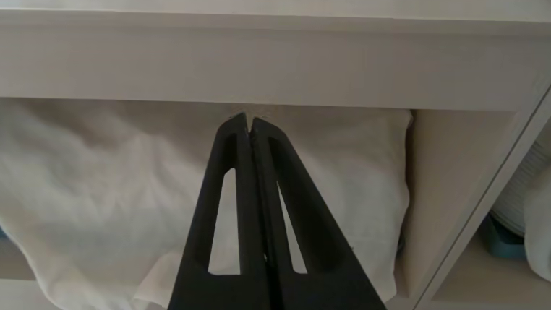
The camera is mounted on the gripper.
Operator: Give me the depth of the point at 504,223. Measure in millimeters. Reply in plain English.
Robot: From the viewpoint of this photo, the point at 504,223 is 859 millimeters away.
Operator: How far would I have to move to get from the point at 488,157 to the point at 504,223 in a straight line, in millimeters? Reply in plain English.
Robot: Between the point at 488,157 and the point at 504,223, the distance is 348 millimeters.
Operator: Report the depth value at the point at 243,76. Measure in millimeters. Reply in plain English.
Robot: The camera is separated from the point at 243,76 by 454 millimeters.
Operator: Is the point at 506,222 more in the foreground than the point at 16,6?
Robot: no
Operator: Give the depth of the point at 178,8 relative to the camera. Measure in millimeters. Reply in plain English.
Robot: The camera sees the point at 178,8 at a depth of 405 millimeters.
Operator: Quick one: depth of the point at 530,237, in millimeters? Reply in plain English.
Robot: The range from the camera to the point at 530,237 is 784 millimeters.
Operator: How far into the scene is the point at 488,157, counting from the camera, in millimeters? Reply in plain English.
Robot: From where the picture was taken, the point at 488,157 is about 564 millimeters away.
